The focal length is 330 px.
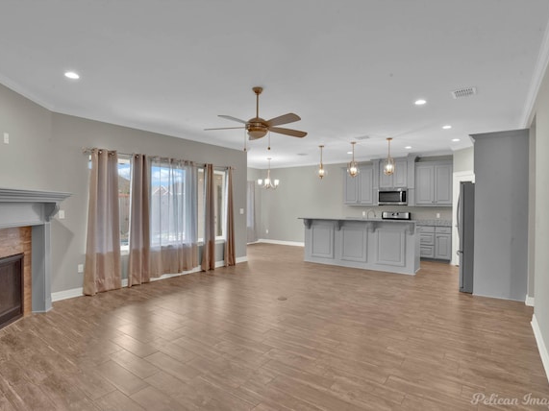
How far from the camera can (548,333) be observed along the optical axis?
290cm

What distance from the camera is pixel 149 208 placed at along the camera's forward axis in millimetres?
5742

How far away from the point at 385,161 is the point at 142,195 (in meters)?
6.13

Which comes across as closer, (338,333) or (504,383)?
(504,383)

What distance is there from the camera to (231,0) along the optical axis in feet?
7.90

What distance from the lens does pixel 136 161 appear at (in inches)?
221

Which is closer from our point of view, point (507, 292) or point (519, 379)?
point (519, 379)

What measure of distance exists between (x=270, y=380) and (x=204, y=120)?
13.3ft

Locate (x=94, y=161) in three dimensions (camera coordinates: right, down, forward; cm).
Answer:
(-272, -66, 503)

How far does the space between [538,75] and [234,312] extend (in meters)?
4.27

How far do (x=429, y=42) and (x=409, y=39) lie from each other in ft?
0.66

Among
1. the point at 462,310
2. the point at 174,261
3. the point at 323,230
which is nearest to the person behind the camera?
the point at 462,310

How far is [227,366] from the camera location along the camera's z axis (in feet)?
9.59

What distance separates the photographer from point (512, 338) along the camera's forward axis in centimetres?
353

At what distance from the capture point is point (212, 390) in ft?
8.48

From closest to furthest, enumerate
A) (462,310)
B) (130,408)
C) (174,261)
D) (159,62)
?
(130,408)
(159,62)
(462,310)
(174,261)

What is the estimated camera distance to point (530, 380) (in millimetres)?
2746

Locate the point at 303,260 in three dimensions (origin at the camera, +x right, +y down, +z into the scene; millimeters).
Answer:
(693, 1333, 8072)

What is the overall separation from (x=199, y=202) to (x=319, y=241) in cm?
285

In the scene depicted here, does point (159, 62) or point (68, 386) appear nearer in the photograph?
point (68, 386)

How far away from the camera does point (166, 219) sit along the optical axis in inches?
239

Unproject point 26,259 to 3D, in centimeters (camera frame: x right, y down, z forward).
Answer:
(-313, 69, 418)

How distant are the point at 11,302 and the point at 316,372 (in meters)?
3.62
